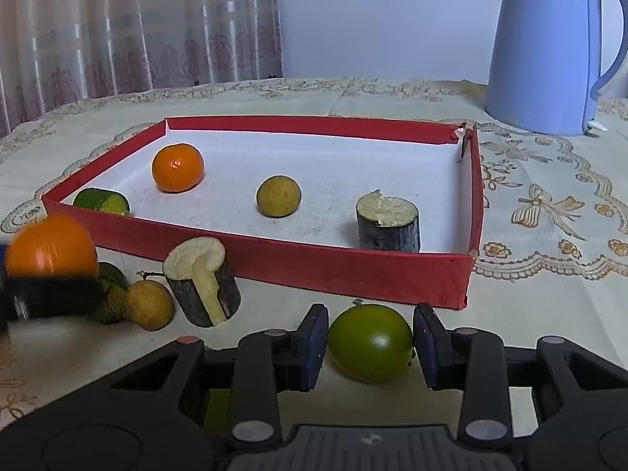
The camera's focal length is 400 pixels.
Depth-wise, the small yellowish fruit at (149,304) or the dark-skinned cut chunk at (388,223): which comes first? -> The small yellowish fruit
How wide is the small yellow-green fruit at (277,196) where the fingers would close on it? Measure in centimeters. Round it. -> Around 3 centimeters
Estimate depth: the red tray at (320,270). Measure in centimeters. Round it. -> Around 20 centimeters
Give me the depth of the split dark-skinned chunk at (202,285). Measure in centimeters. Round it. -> Around 18 centimeters
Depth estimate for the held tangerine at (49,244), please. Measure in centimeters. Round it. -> Around 11 centimeters
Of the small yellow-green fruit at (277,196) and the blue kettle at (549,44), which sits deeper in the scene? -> The blue kettle
